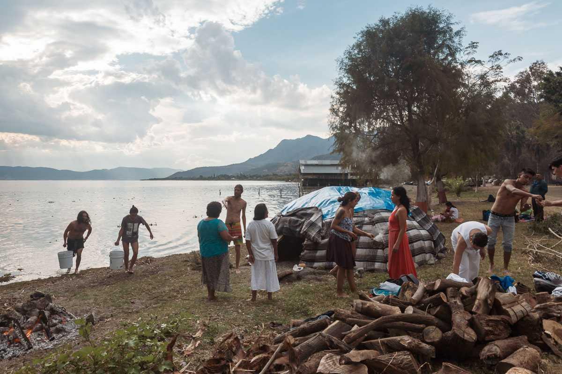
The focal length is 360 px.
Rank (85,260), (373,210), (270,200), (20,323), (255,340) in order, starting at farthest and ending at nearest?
(270,200) > (85,260) > (373,210) > (20,323) > (255,340)

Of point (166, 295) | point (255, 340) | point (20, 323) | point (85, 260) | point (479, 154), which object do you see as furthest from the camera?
point (479, 154)

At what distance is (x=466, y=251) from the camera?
563cm

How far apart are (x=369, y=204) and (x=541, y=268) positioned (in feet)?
14.4

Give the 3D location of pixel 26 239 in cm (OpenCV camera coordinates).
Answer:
(-1652, 343, 2361)

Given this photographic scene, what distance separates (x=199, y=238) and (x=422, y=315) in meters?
4.34

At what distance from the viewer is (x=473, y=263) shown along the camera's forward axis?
5.69 meters

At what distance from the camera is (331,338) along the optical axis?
12.5 feet

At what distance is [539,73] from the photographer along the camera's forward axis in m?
43.0

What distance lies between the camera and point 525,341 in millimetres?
3666

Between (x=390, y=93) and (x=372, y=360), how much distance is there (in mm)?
18269

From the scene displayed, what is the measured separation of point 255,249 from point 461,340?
3.82m

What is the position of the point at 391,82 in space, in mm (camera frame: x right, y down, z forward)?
(5781, -5486, 19031)

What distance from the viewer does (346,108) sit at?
2120 centimetres

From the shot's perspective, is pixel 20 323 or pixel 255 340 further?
pixel 20 323

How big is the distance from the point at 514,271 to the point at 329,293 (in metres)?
4.25

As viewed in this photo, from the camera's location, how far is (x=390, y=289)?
566 cm

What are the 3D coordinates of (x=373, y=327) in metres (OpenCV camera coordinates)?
(0.97, 1.49, 3.83)

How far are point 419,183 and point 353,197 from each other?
15.6 meters

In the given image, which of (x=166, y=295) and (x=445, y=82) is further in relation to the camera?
(x=445, y=82)

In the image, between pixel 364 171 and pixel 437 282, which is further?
pixel 364 171

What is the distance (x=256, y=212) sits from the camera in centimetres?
663

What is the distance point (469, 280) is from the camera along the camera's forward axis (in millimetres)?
5699
